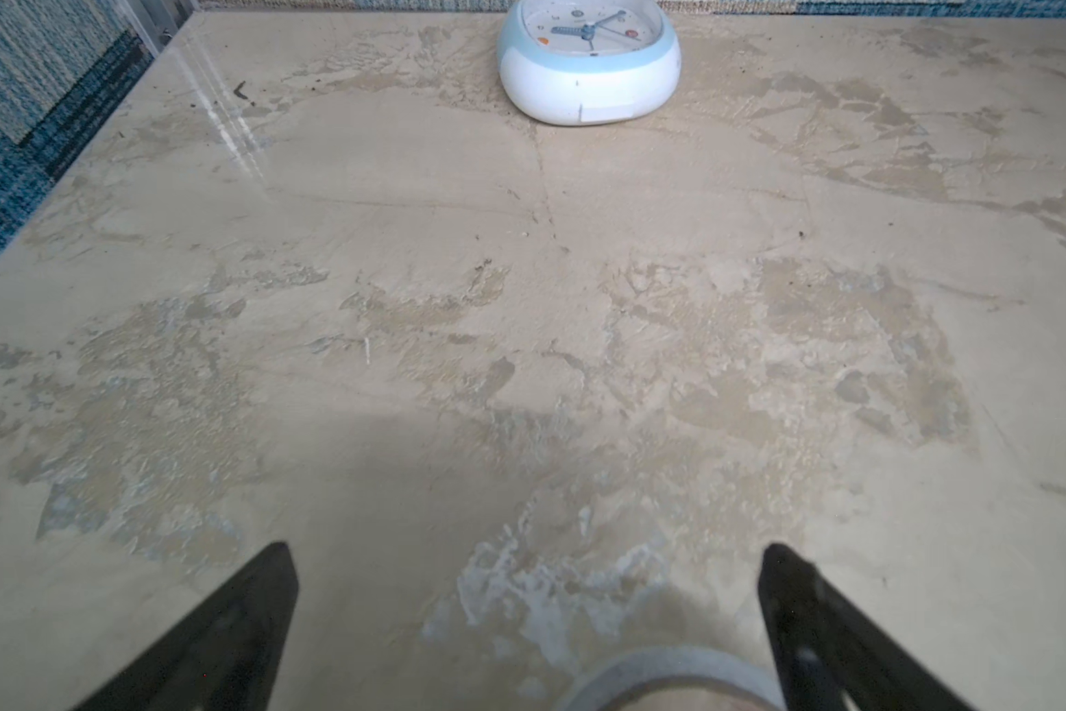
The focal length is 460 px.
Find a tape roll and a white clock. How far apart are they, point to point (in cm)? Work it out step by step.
Tape roll: at (663, 678), depth ≈ 12.0 cm
White clock: at (587, 61), depth ≈ 24.6 cm
Difference across the image ≈ 21.5 cm
Depth difference = 24.6 - 12.0 = 12.6 cm
Distance = √(difference across the image² + depth difference²) = √(21.5² + 12.6²) = 24.9 cm
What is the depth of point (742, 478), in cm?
16.4
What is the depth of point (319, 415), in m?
0.177
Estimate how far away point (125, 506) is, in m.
0.159
